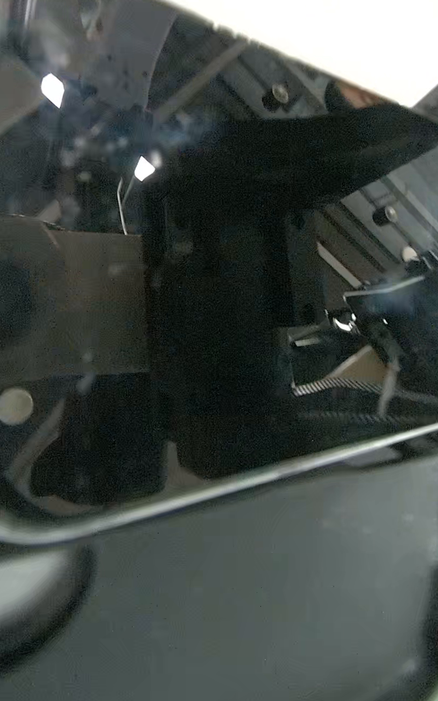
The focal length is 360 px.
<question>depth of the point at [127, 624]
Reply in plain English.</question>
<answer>The point at [127, 624] has a depth from the camera of 7.7 centimeters.</answer>
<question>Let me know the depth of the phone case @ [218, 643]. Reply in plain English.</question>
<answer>Seen from the camera, the phone case @ [218, 643] lies at a depth of 9.0 centimeters.</answer>
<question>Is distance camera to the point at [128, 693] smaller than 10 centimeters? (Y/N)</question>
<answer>Y</answer>
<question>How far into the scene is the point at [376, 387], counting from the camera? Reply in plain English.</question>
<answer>The distance between the lens and the point at [376, 387] is 7.9 centimeters.</answer>
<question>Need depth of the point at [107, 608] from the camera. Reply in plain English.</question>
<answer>The estimated depth of the point at [107, 608] from the camera is 7.4 centimeters.</answer>
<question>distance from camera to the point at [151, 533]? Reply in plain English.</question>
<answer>Along the camera's viewing axis, the point at [151, 533] is 7.7 centimeters out.</answer>
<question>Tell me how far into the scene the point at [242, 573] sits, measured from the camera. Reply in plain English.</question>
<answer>The distance from the camera to the point at [242, 573] is 9.1 centimeters.</answer>
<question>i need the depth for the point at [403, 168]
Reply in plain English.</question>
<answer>Measured from the camera, the point at [403, 168] is 7.1 centimeters away.</answer>
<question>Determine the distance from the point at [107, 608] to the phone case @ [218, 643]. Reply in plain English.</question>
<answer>Going straight from the point at [107, 608] to the phone case @ [218, 643] covers 2.8 centimeters.</answer>
